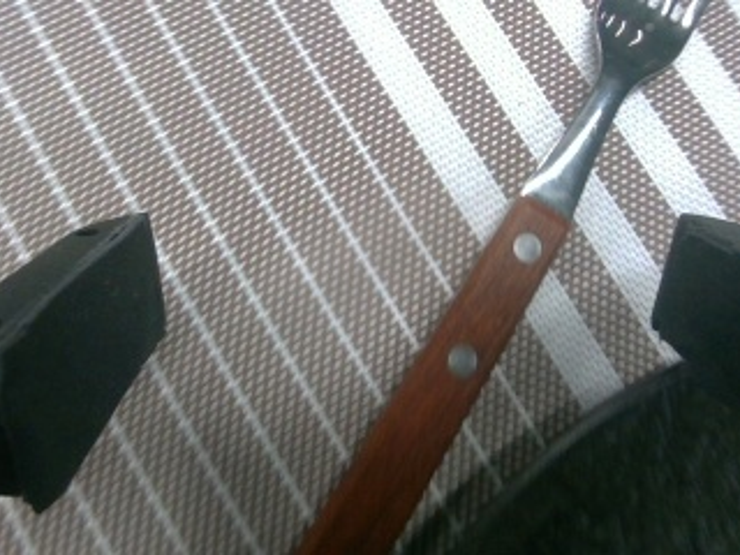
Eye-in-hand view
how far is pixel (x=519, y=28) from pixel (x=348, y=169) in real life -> 2 inches
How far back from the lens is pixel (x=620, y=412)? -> 4 inches
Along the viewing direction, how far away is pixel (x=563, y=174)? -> 4 inches
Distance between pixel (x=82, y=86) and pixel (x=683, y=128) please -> 6 inches
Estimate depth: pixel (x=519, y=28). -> 5 inches
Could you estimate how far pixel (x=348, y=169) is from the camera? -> 4 inches
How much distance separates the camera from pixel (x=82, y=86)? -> 4 inches
